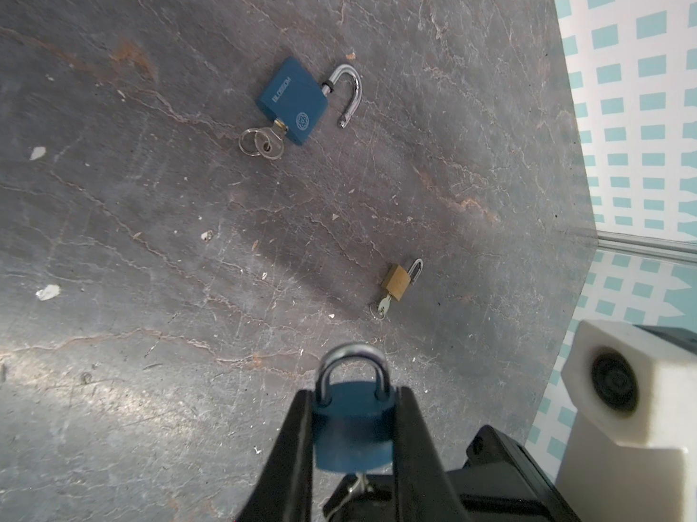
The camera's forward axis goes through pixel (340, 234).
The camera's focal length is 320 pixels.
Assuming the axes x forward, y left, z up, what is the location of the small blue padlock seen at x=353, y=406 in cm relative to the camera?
(8.3, -0.1, -4.4)

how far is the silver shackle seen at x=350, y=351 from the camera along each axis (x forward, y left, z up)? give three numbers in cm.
(8.8, -0.1, -3.2)

